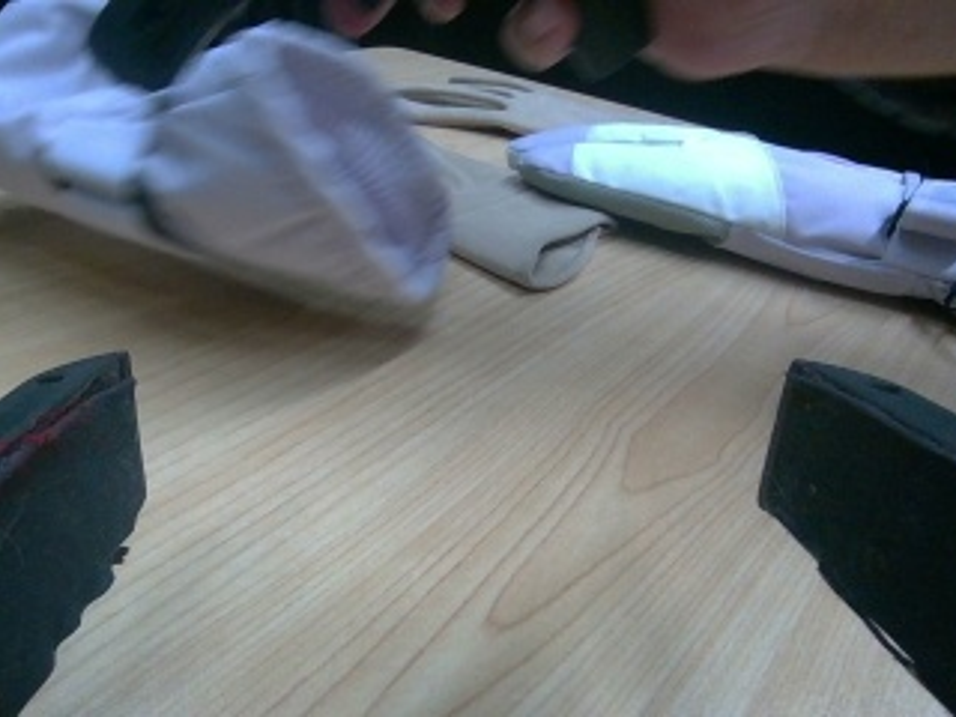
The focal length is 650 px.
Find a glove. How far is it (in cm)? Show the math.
Position in the image: (876, 231)
Endpoints: (760, 262), (793, 150)
Span in pixels = sqrt((793 - 760)**2 + (262 - 150)**2) = 117 px
Actual span ~ 5.0 cm
Depth = focal length * actual span / span in pixels = 650 * 5.0 / 117 = 27.8 cm
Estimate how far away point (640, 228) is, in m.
0.318
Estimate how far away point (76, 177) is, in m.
0.174
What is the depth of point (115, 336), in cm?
22.4
